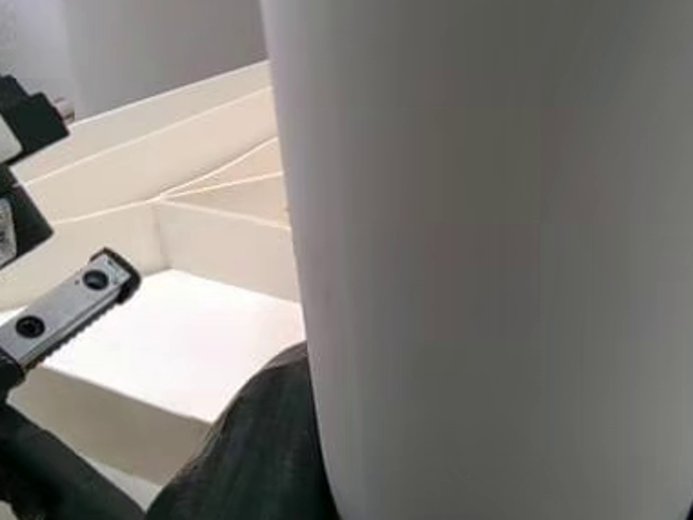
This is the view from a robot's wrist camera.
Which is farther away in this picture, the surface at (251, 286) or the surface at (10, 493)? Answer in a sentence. The surface at (251, 286) is the farther one.
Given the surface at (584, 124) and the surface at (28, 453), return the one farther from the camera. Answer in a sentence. I'd go with the surface at (28, 453).
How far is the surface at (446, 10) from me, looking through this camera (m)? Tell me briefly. 0.046 m or so.
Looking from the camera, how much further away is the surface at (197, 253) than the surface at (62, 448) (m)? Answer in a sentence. The surface at (197, 253) is 0.158 m farther back.
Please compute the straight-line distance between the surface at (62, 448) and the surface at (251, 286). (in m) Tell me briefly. Best guess: 0.146 m.
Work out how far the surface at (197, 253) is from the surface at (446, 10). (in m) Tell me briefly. Straight line: 0.271 m.
